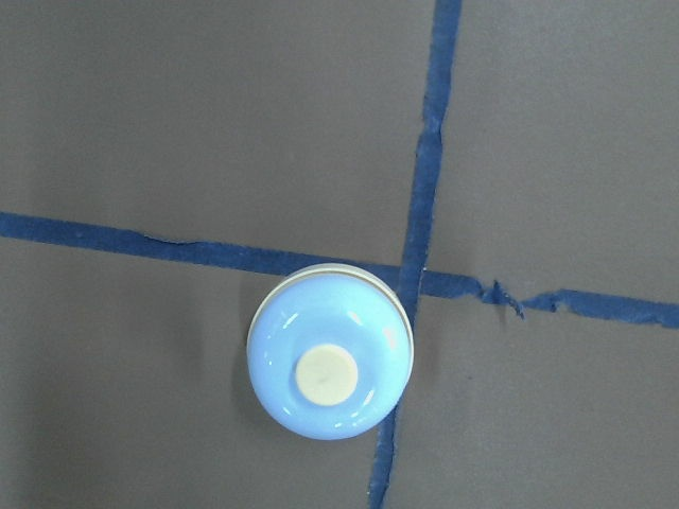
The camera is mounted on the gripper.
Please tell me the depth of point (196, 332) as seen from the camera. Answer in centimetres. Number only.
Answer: 20.2
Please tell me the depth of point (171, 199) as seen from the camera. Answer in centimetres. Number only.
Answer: 19.7
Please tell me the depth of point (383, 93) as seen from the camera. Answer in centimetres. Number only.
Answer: 19.2
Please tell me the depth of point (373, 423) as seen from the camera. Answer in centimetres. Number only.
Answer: 17.0
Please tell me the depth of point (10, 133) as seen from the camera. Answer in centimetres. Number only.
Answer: 19.6
